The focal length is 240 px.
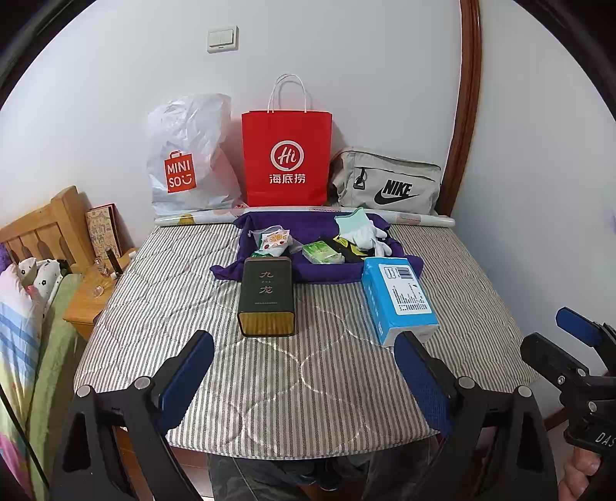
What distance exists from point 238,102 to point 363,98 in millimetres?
372

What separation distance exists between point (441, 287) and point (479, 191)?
0.462 m

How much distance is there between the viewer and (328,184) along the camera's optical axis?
2.235 feet

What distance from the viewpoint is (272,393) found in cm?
28.5

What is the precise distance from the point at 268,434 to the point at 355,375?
14.8 centimetres

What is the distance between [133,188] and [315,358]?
0.820m

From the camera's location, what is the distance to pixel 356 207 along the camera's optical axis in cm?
64.4

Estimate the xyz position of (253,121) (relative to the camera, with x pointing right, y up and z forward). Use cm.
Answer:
(-12.6, 36.2, 49.8)

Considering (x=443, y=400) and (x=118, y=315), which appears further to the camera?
(x=118, y=315)

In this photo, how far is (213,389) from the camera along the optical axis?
279 mm

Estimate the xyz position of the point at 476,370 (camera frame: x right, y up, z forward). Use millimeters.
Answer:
(302, -179, 303)

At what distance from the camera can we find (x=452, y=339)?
1.158 feet

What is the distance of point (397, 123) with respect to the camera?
624 mm

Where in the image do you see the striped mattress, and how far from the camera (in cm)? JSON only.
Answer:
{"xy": [346, 385], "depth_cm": 29.8}

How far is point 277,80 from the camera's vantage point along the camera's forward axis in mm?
515

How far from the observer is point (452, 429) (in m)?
0.047

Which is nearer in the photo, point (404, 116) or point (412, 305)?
point (412, 305)
